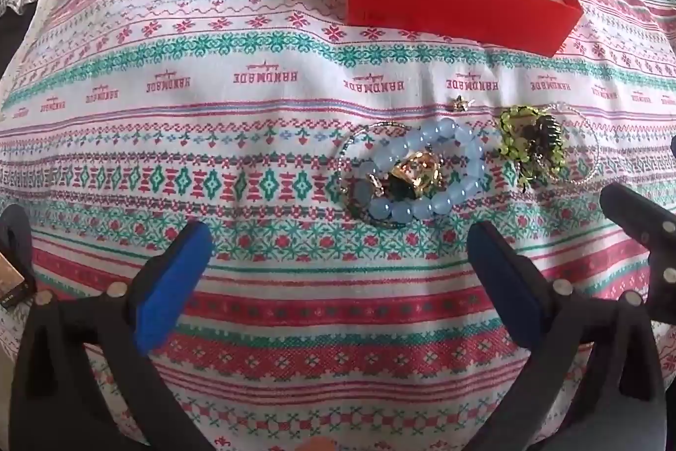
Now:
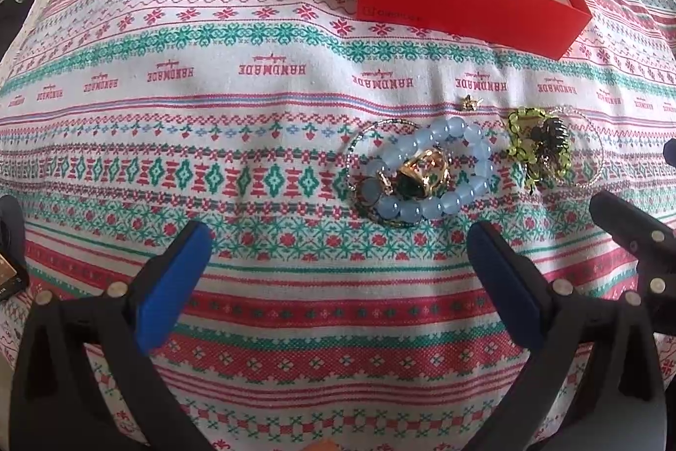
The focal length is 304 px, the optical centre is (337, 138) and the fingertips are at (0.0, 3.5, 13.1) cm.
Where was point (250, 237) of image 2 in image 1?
[246, 239]
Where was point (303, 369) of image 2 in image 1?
[299, 366]
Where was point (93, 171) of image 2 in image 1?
[97, 179]
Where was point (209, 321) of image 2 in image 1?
[208, 320]
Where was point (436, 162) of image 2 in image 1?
[427, 163]
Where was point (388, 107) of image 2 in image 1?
[380, 110]
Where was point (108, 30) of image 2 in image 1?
[107, 43]
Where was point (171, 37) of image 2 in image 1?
[168, 48]
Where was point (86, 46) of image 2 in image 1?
[87, 58]
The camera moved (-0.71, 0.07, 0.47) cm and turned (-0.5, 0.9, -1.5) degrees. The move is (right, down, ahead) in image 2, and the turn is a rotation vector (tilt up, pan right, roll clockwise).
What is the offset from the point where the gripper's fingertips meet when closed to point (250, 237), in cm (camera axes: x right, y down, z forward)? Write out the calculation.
Match in image 1: (246, 239)
Lens distortion: too large to triangulate
Depth by eye ≈ 14.0 cm
Right of the camera ≈ -4.3 cm
Down from the camera ≈ 4.8 cm
From the fingertips = (right, down, depth) − fingertips = (-4.3, 4.8, 14.0) − (0.0, 3.5, 13.1) = (-4.3, 1.3, 0.9) cm
Between the fingers? maybe
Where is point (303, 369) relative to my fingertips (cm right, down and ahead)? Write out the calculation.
Match in image 1: (299, 366)
Lens distortion: too large to triangulate
Depth by eye ≈ 11.1 cm
Right of the camera ≈ -1.5 cm
Down from the camera ≈ 10.7 cm
From the fingertips = (right, down, depth) − fingertips = (-1.5, 10.7, 11.1) − (0.0, 3.5, 13.1) = (-1.5, 7.2, -2.0) cm
Between the fingers? no
